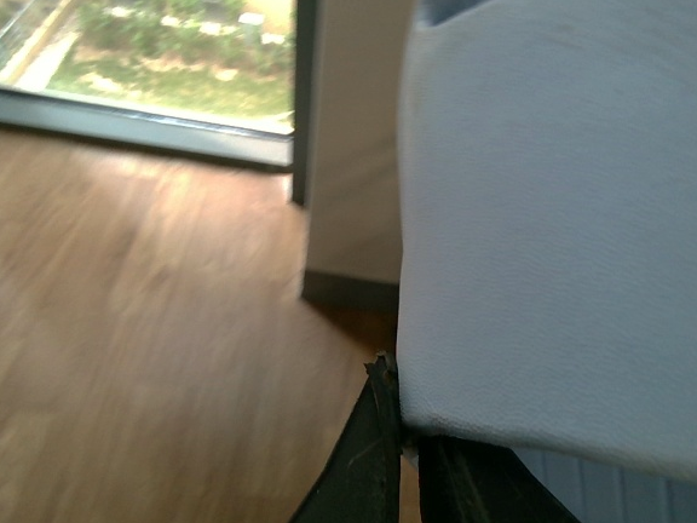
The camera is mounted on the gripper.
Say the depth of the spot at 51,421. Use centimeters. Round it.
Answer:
69
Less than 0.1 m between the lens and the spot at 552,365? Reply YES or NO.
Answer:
YES
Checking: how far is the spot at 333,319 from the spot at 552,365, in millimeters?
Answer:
758
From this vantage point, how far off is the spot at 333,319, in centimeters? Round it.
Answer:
82
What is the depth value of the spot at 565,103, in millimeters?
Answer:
76
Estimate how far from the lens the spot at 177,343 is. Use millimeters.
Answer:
783
